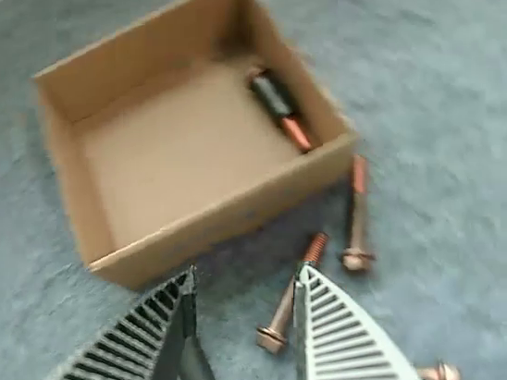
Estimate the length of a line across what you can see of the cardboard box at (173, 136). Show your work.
Physical size ~ 15.6 cm
Endpoints: (62, 193), (305, 69)
Size in pixels = sqrt((305 - 62)**2 + (193 - 69)**2) = 273 px
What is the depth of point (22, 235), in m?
0.30
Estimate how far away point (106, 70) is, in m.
0.29
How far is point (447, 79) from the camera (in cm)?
26.6
